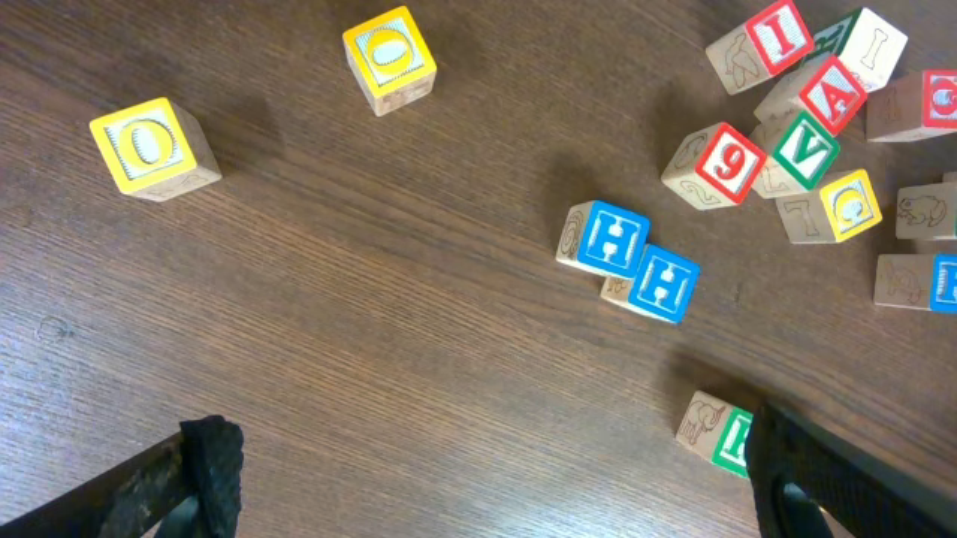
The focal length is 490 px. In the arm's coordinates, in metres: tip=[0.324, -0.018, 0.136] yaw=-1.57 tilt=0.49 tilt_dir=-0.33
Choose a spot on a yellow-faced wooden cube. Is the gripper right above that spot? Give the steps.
Yellow-faced wooden cube: pixel (386, 51)
Going straight down, the gripper lands at: (425, 337)
Gap right in the image ≈ -0.020 m
Gap up in the image ≈ 0.126 m
Image right, in the arm's axes = (cos(yaw), sin(yaw)) = (cos(-1.57), sin(-1.57)) = (0.001, -1.000)
Image up, in the arm's axes = (-sin(yaw), cos(yaw)) = (1.000, 0.001)
Move = gap right × image right + gap up × image up = -0.020 × (0.001, -1.000) + 0.126 × (1.000, 0.001) = (0.126, 0.020) m
New position = tip + move = (0.324, -0.018) + (0.126, 0.020) = (0.450, 0.002) m
Length of the move = √(0.126² + 0.020²) = 0.128 m
Lined up (within 0.02 m)? 0.128 ≥ 0.02, so no
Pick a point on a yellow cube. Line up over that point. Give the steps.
Yellow cube: pixel (151, 141)
Going straight down, the gripper lands at: (425, 337)
Gap right in the image ≈ -0.110 m
Gap up in the image ≈ 0.083 m
Image right, in the arm's axes = (cos(yaw), sin(yaw)) = (cos(-1.57), sin(-1.57)) = (0.001, -1.000)
Image up, in the arm's axes = (-sin(yaw), cos(yaw)) = (1.000, 0.001)
Move = gap right × image right + gap up × image up = -0.110 × (0.001, -1.000) + 0.083 × (1.000, 0.001) = (0.083, 0.110) m
New position = tip + move = (0.324, -0.018) + (0.083, 0.110) = (0.407, 0.092) m
Length of the move = √(0.083² + 0.110²) = 0.138 m
Already lined up (within 0.02 m)? 0.138 ≥ 0.02, so no
